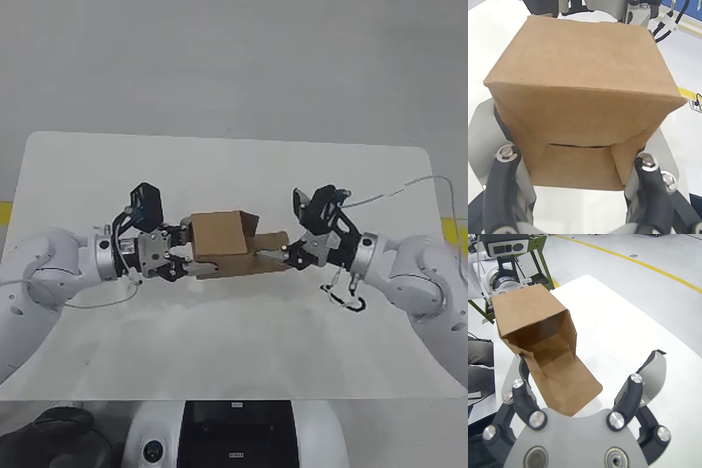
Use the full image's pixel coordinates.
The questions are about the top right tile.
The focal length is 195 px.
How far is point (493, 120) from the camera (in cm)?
9.7
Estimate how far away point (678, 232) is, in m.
0.074
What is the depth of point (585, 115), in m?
0.084
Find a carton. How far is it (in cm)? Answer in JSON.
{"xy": [577, 66], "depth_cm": 8.2}
